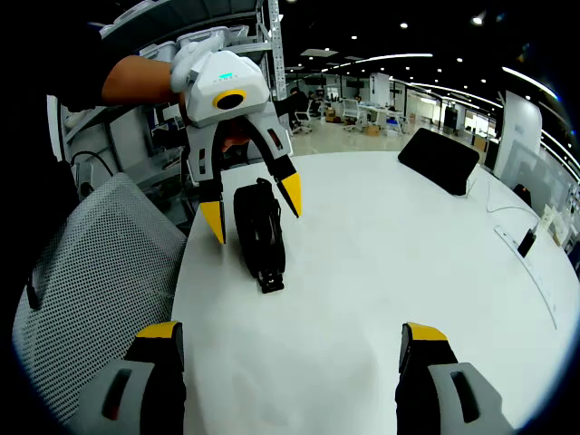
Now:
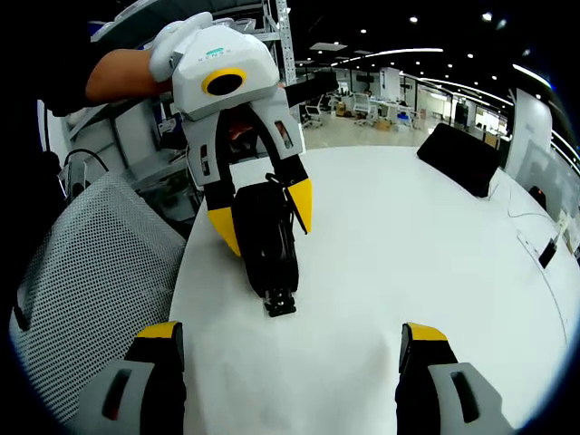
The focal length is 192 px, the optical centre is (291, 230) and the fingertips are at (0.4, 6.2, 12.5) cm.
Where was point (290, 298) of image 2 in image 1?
[279, 276]
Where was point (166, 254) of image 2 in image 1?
[169, 251]
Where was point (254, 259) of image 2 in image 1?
[249, 244]
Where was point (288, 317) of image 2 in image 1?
[279, 296]
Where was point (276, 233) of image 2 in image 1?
[268, 222]
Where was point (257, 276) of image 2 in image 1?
[252, 259]
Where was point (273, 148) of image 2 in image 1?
[266, 149]
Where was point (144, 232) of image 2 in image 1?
[150, 229]
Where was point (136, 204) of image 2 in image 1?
[143, 202]
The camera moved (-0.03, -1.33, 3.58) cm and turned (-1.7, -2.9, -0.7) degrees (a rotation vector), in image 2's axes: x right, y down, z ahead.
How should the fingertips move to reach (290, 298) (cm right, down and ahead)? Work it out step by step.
Match in image 1: (279, 276)
Lens distortion: too large to triangulate
Depth ≈ 15.8 cm
Right of the camera ≈ -0.1 cm
Down from the camera ≈ 5.9 cm
From the fingertips = (right, down, depth) − fingertips = (-0.1, 5.9, 15.8) − (0.4, 6.2, 12.5) = (-0.5, -0.3, 3.3) cm
Between the fingers? no
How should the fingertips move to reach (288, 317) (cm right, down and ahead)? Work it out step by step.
Match in image 1: (279, 296)
Lens distortion: too large to triangulate
Depth ≈ 15.6 cm
Right of the camera ≈ -0.3 cm
Down from the camera ≈ 7.7 cm
From the fingertips = (right, down, depth) − fingertips = (-0.3, 7.7, 15.6) − (0.4, 6.2, 12.5) = (-0.7, 1.5, 3.1) cm
Between the fingers? no
